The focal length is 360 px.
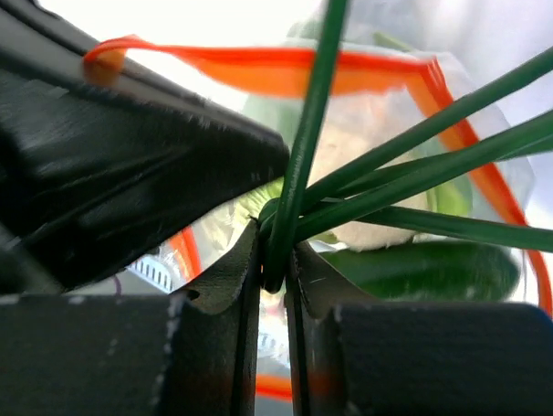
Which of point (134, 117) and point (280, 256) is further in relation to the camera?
point (280, 256)

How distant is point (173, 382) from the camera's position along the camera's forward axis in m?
0.037

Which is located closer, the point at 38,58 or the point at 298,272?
the point at 38,58

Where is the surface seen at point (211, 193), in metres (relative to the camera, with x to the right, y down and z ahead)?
(-0.021, -0.006, 0.117)

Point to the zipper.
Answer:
(279, 69)

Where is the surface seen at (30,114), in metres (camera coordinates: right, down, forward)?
(-0.055, -0.021, 0.078)

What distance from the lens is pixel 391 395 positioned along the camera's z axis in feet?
0.117

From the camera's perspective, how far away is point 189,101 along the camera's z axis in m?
0.105

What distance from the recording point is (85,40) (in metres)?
0.098

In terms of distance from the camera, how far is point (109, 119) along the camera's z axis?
0.287 ft

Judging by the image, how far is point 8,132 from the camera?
0.257 ft

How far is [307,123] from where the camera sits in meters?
0.119

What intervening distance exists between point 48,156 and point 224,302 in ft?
0.185

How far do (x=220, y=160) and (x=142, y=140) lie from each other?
0.025 metres

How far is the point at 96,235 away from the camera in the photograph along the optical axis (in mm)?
103

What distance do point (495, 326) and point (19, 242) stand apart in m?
0.103

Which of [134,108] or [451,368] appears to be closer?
[451,368]

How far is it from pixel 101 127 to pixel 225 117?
0.038m
